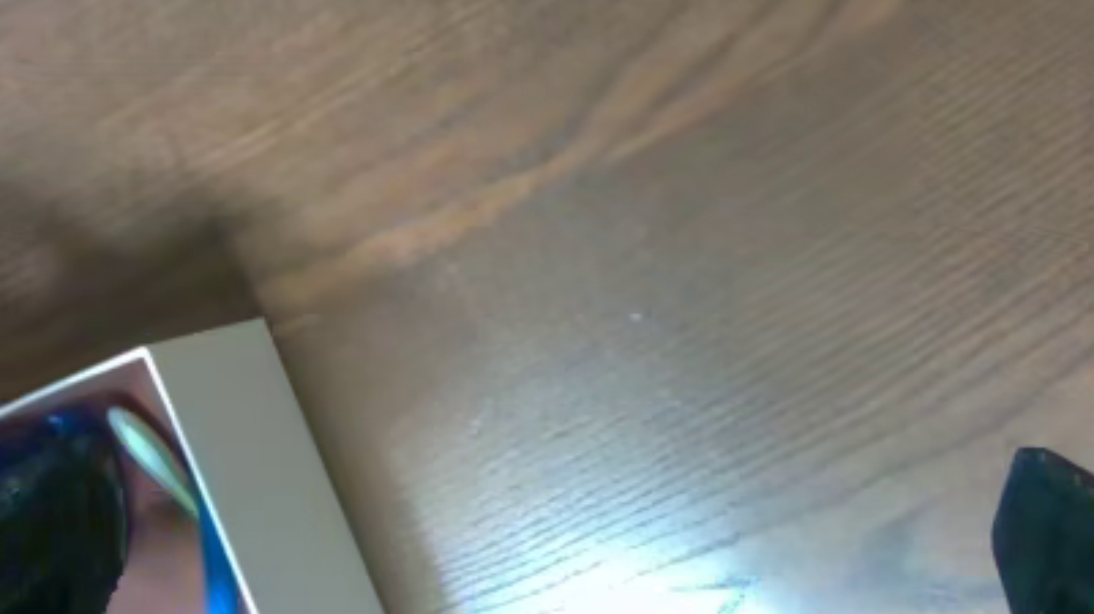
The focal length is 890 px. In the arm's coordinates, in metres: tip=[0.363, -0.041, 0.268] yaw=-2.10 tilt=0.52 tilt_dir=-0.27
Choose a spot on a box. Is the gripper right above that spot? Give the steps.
Box: pixel (203, 383)
Where the gripper would land: (654, 322)
Gap right in the picture ≈ -0.166 m
Gap up in the picture ≈ -0.022 m
Picture right, in the arm's axes = (cos(yaw), sin(yaw)) = (cos(-2.10), sin(-2.10)) = (-0.505, -0.863)
Picture up, in the arm's axes = (-sin(yaw), cos(yaw)) = (0.863, -0.505)
Move = gap right × picture right + gap up × picture up = -0.166 × (-0.505, -0.863) + (-0.022) × (0.863, -0.505) = (0.065, 0.154) m
Target = tip + move = (0.363, -0.041) + (0.065, 0.154) = (0.428, 0.113) m
Length of the move = √(0.065² + 0.154²) = 0.167 m
Lined up (within 0.02 m)? 0.167 ≥ 0.02, so no
